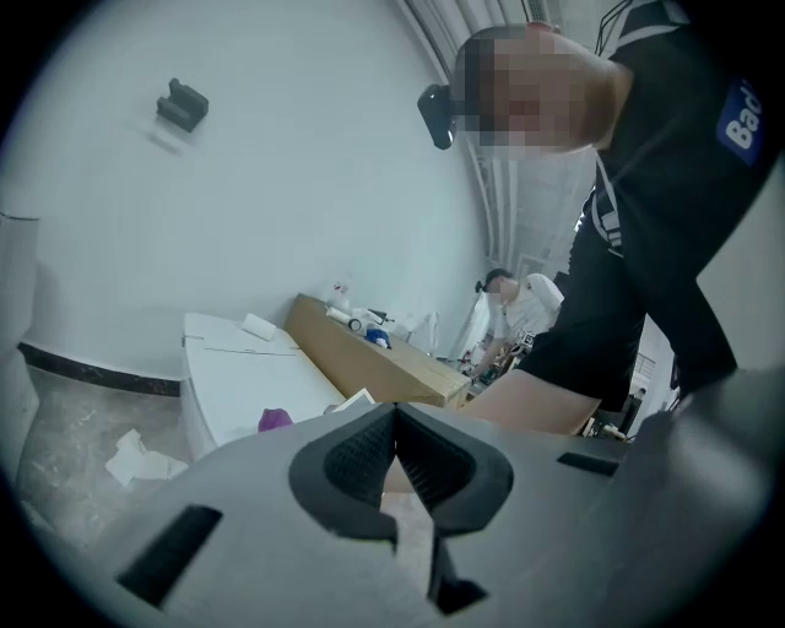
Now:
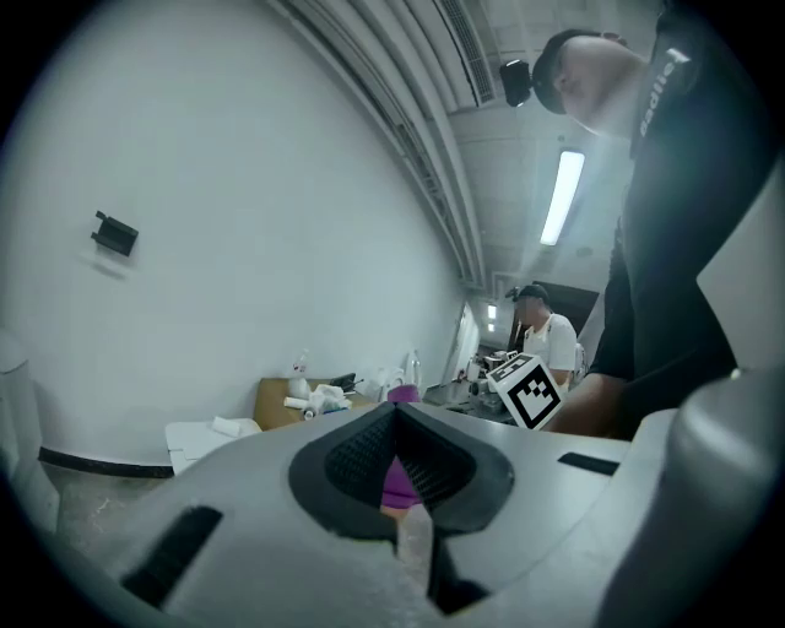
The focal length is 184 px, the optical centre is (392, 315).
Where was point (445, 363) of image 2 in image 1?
[456, 339]
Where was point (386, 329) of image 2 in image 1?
[417, 282]
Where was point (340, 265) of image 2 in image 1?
[390, 203]
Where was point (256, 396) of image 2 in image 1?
[291, 311]
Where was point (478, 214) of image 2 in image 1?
[519, 191]
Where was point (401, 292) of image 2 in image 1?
[436, 249]
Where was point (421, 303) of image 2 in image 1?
[450, 267]
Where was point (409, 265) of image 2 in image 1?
[447, 225]
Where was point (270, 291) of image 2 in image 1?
[325, 207]
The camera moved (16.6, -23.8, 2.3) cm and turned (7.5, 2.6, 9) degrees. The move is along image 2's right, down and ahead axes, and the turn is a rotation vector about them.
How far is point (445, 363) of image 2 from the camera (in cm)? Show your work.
In image 1: (456, 339)
Lens distortion: small
Without the rotation = (456, 339) rotated by (-7.5, -2.6, -9) degrees = (453, 354)
Shift in y = 354 - 363 = -9 px, too small to triangulate
Estimated depth ≈ 362.3 cm
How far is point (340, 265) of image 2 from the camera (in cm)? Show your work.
In image 1: (390, 203)
Lens distortion: too large to triangulate
Estimated depth ≈ 112.5 cm
